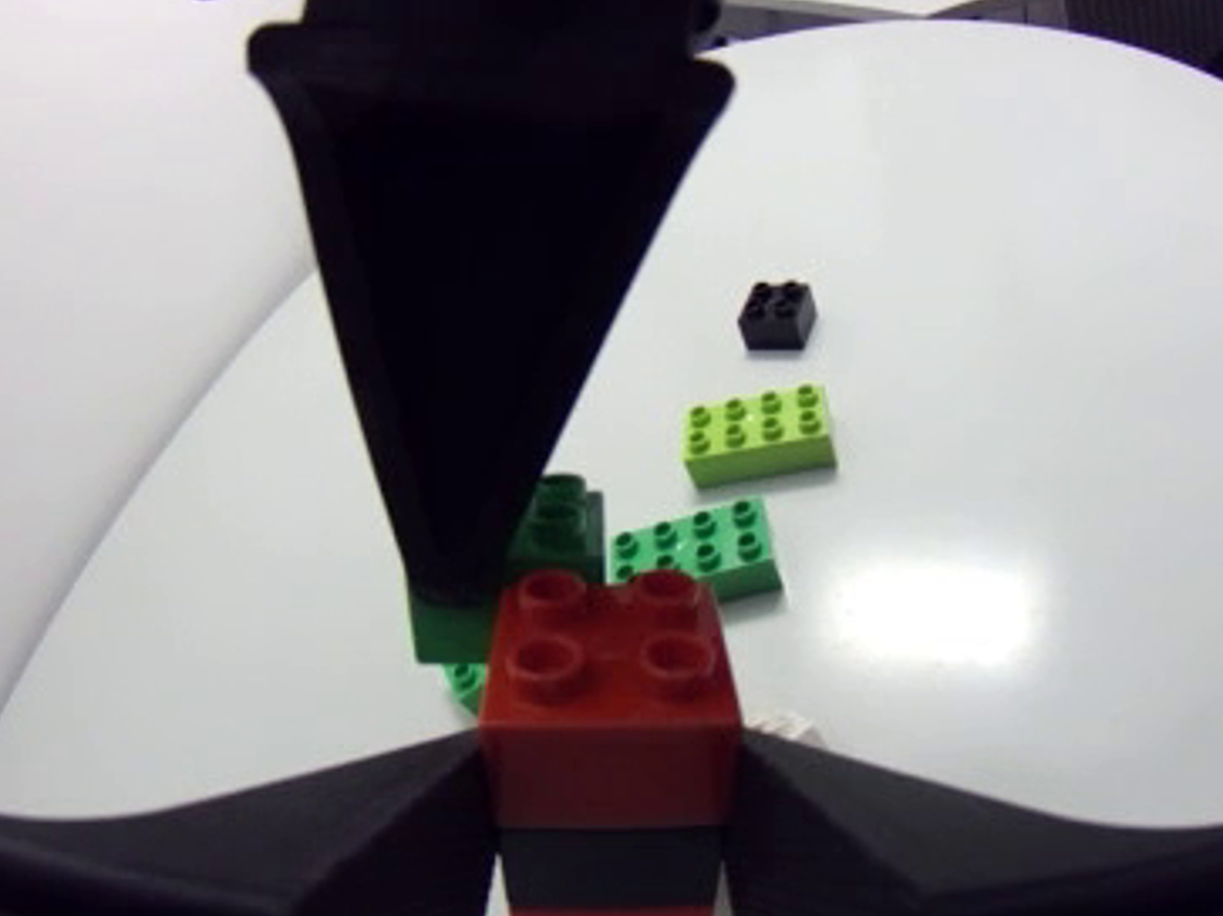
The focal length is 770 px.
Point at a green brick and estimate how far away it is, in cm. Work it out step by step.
Pixel: (763, 432)
Opposite edges: (686, 447), (829, 423)
Span in the image = √((829 - 686)² + (447 - 423)²) = 145 px
Real span ≈ 6.0 cm
Depth = focal length × real span / span in the image = 770 × 6.0 / 145 = 31.9 cm
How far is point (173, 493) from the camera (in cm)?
56.1
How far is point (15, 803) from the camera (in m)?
0.407
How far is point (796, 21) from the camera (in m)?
0.952
